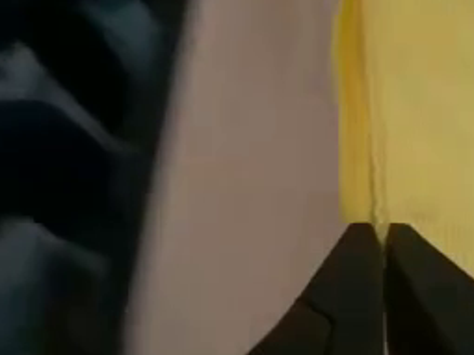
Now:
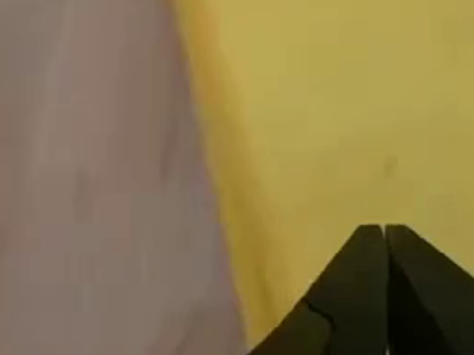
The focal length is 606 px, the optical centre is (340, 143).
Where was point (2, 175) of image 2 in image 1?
hidden
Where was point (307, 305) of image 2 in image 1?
on the gripper
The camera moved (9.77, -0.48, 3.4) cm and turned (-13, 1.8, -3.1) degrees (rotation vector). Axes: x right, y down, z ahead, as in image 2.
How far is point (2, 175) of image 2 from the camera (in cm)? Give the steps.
Same point in image 1: hidden, so can't triangulate
Estimated depth ~ 17.4 cm
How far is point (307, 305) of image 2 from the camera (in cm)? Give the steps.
Same point in image 1: it moves with the camera, so can't triangulate
Estimated depth ~ 7.3 cm
